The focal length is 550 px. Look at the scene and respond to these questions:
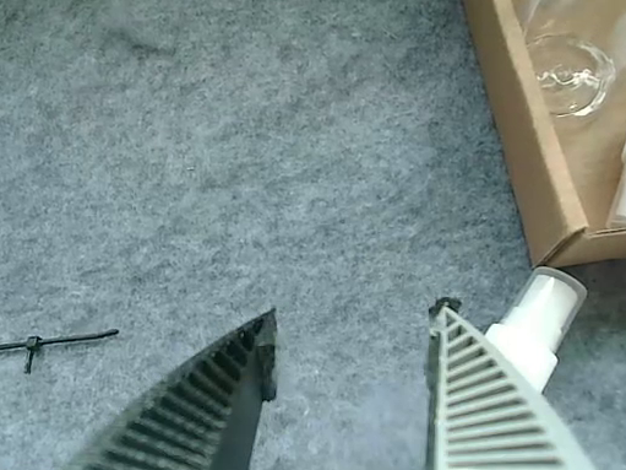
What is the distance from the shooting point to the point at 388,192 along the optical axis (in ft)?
0.69

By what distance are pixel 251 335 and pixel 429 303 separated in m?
0.09

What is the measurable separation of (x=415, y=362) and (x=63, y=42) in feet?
0.69

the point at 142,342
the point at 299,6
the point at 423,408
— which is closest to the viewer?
the point at 423,408

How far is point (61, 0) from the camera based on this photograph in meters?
0.26

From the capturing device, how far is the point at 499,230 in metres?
0.20

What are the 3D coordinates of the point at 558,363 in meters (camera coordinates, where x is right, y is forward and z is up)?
(0.080, 0.184, -0.042)

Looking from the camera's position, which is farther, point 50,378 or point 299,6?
point 299,6

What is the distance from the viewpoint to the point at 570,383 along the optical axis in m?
0.18

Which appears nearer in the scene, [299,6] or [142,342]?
[142,342]

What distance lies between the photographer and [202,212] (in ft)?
0.71

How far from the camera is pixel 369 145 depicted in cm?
21.6

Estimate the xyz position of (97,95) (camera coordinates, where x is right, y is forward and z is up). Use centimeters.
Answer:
(-9.5, 24.2, 6.1)

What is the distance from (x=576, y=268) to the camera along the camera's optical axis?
0.629 ft

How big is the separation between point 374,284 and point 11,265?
14.7 centimetres

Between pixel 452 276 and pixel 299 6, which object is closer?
pixel 452 276

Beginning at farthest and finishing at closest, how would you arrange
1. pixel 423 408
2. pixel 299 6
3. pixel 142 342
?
pixel 299 6 → pixel 142 342 → pixel 423 408

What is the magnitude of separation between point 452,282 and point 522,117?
0.06 meters

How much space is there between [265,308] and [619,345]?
0.12m

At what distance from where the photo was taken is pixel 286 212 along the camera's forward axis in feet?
0.70

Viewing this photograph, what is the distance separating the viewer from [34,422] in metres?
0.20

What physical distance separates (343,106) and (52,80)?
5.25 inches

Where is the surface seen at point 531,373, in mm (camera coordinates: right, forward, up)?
(65, 168, -41)
